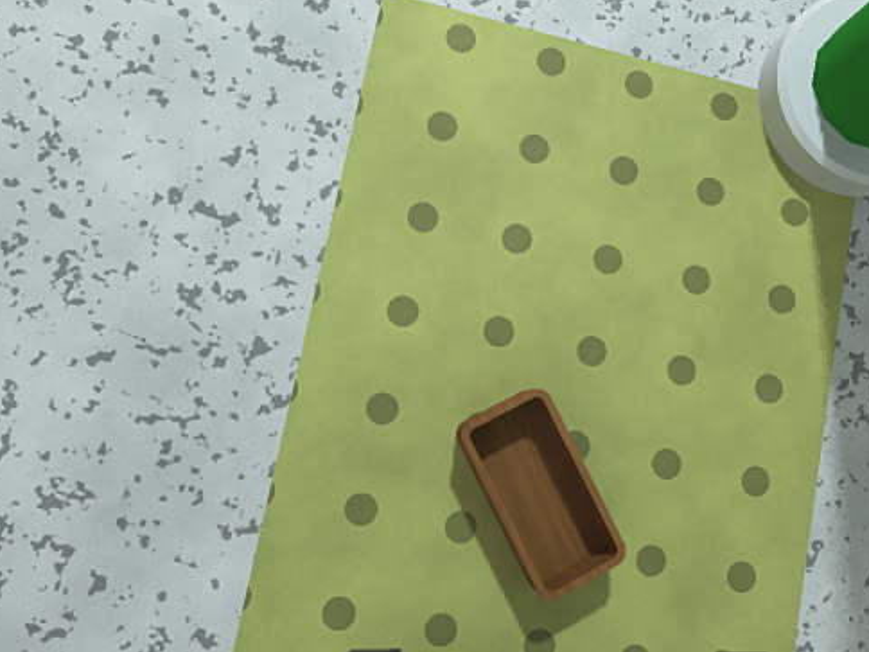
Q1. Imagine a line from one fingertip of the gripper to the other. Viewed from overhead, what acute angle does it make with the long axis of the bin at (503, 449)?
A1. 62 deg

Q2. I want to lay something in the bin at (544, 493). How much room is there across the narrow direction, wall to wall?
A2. 0.032 m

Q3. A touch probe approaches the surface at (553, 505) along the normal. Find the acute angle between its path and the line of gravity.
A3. 0 deg

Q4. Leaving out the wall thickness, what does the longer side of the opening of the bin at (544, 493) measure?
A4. 0.069 m

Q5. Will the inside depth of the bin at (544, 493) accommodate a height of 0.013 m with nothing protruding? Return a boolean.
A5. true

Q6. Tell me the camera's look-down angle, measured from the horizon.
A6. 82 deg

